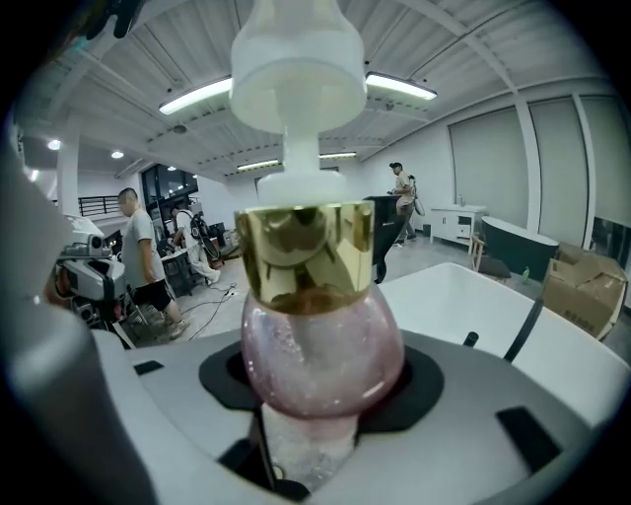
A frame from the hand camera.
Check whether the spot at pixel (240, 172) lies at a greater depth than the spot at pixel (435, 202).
Yes
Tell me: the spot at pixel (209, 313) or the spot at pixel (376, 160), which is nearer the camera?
The spot at pixel (209, 313)
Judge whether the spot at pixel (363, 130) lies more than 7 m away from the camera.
No
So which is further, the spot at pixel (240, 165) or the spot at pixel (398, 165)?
The spot at pixel (240, 165)
